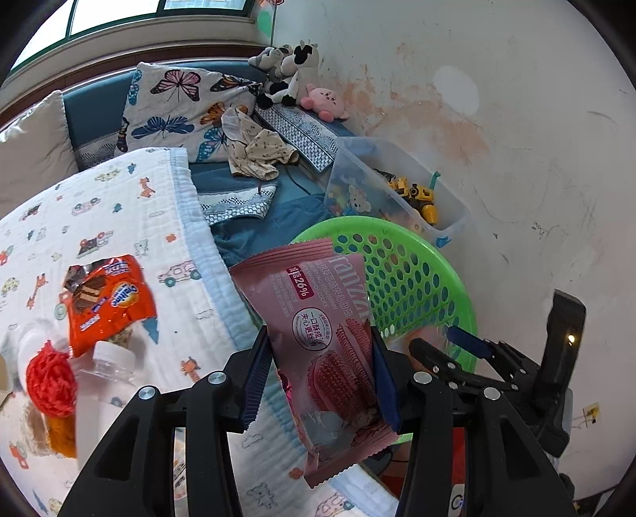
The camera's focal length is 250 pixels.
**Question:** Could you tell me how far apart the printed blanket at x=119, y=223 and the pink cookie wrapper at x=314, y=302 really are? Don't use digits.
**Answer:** Thirty centimetres

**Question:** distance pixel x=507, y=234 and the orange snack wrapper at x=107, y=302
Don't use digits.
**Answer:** Ninety-six centimetres

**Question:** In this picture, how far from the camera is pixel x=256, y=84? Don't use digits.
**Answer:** Eighty-seven centimetres

